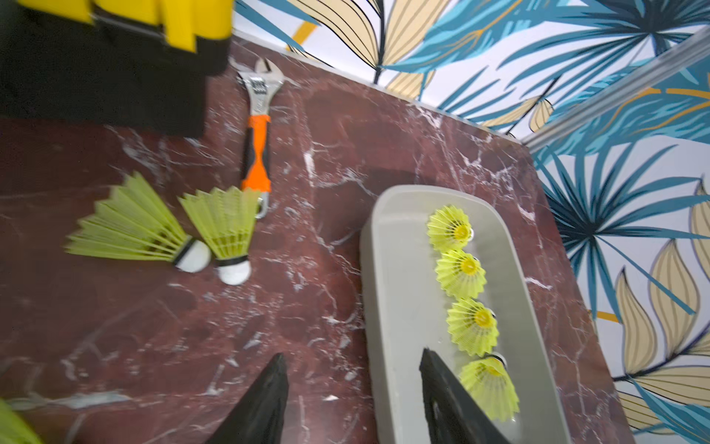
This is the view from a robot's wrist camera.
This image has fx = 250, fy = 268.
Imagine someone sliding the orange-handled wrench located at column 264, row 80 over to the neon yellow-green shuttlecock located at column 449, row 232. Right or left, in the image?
right
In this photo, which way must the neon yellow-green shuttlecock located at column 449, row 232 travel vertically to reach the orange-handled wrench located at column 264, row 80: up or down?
up
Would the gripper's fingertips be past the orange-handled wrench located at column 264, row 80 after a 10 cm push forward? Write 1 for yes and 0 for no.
0
